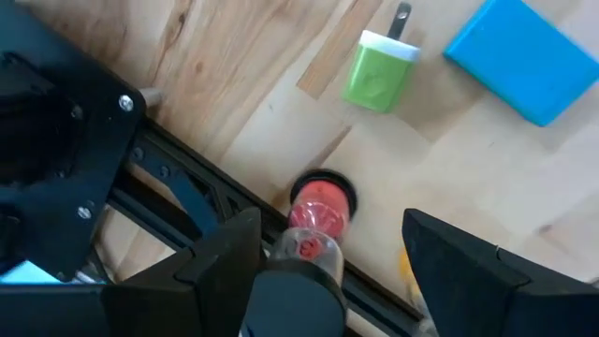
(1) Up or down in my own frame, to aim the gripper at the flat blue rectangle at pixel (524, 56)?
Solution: up
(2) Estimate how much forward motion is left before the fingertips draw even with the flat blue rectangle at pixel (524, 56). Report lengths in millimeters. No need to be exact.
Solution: 54
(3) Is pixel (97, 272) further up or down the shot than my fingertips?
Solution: down
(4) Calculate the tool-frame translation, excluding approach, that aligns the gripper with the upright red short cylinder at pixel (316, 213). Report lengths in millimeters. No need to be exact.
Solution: left by 2, down by 25
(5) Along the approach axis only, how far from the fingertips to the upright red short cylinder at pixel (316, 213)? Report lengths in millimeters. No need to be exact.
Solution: 54
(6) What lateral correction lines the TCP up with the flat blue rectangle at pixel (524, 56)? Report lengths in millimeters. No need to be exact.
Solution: right by 94
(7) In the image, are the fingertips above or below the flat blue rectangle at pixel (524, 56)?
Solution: below
